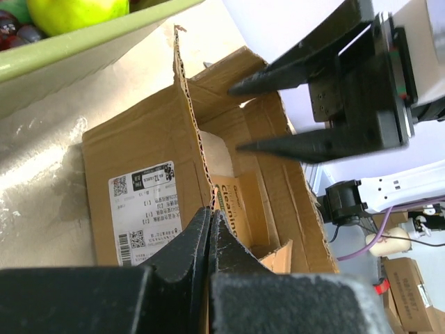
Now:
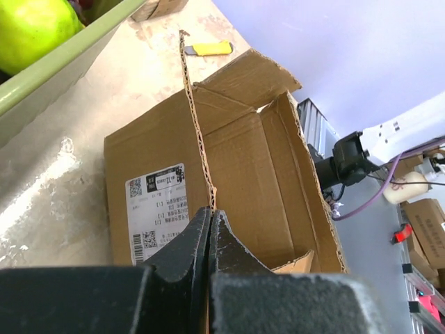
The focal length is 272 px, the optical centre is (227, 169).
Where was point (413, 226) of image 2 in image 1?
[390, 283]
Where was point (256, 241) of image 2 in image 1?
hidden
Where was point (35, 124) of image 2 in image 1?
[55, 98]
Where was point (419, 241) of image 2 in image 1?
[394, 299]
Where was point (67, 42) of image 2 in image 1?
[127, 16]
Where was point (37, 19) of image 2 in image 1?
out of view
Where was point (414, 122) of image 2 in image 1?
[411, 175]
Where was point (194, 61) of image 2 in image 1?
hidden
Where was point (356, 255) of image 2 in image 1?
hidden
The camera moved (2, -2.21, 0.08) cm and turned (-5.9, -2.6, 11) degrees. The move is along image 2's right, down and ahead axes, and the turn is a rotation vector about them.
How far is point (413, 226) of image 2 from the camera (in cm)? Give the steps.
Match in image 1: (390, 283)
Lens distortion: small
With the camera's turn undone = (390, 283) rotated by (5.9, 2.6, -11) degrees = (418, 221)
Shift in x = 418 - 413 = 5 px, too small to triangulate
Depth ~ 109.3 cm
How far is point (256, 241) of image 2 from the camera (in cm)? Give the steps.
Match in image 1: hidden, so can't triangulate
Depth ~ 28.5 cm
